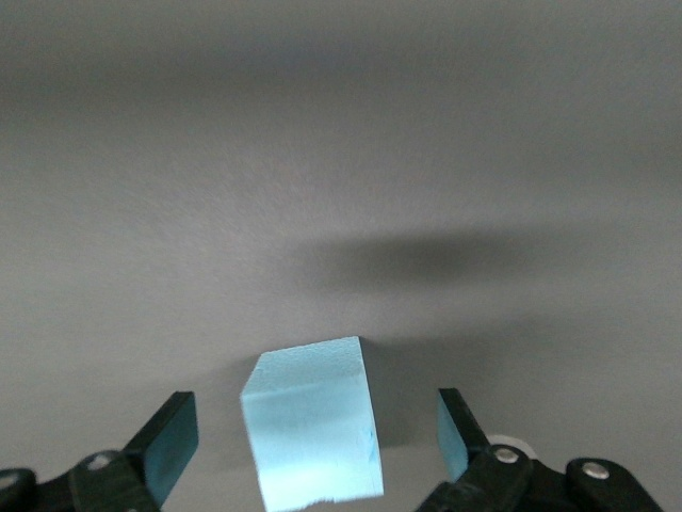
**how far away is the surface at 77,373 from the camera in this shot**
~0.250m

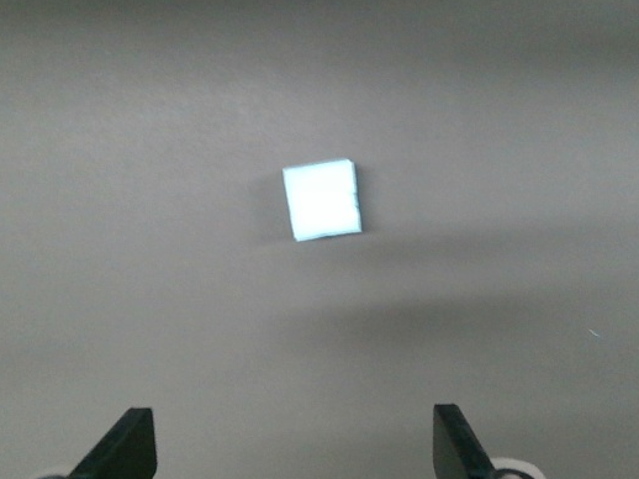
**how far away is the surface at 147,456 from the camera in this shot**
~0.144m

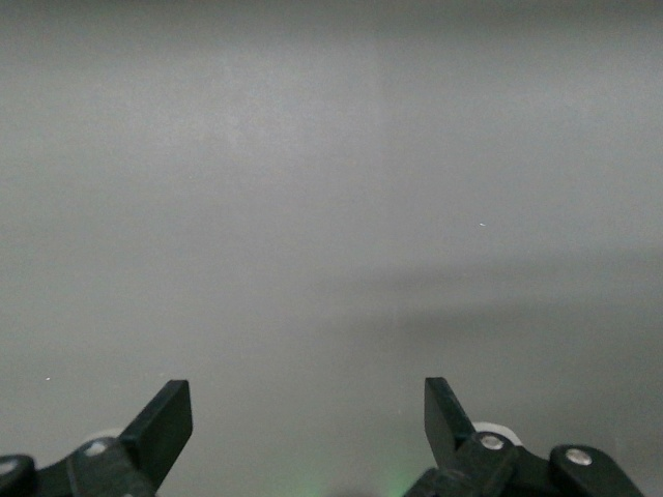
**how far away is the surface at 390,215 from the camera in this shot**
~0.590m

